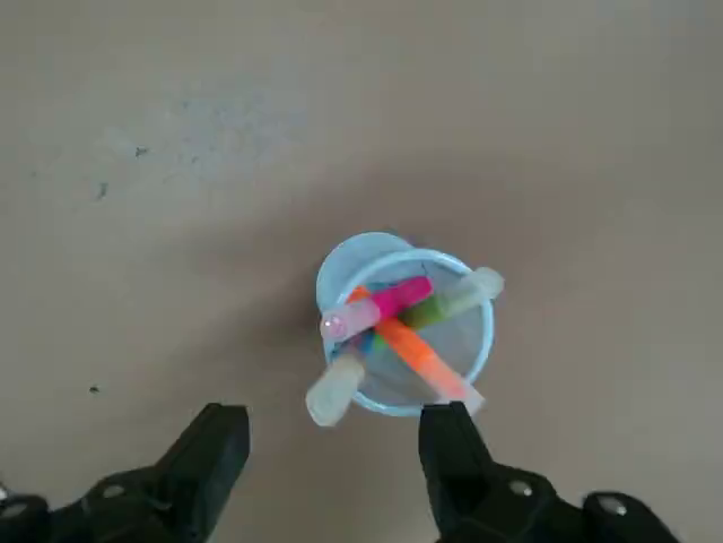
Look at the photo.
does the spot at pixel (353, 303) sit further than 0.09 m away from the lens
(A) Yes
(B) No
(A) Yes
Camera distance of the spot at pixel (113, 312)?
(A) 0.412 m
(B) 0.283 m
(B) 0.283 m
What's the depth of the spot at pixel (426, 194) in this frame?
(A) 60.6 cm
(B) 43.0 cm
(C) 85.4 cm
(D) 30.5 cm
(D) 30.5 cm
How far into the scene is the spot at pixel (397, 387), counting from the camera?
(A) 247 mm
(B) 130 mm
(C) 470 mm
(A) 247 mm
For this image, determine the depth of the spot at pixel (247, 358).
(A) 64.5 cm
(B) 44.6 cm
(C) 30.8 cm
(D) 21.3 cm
(C) 30.8 cm
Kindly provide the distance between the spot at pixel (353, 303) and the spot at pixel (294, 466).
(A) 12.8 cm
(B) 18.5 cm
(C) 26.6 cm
(B) 18.5 cm
